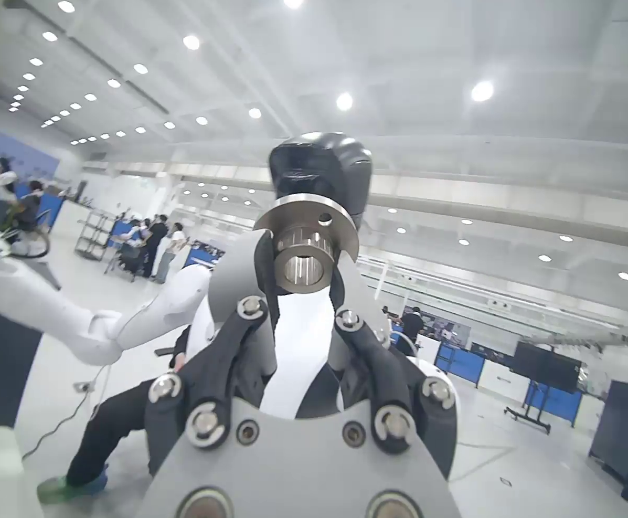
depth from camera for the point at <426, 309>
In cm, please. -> I'd estimate 738.0 cm.
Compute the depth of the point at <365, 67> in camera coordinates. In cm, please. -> 388.4 cm, roughly.
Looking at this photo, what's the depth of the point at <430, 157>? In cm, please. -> The point at <430, 157> sits about 523.3 cm away.
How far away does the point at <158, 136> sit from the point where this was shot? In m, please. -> 6.930 m from the camera.
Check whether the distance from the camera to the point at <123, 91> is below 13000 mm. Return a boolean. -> True
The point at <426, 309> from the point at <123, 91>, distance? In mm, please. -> I get 9780 mm.
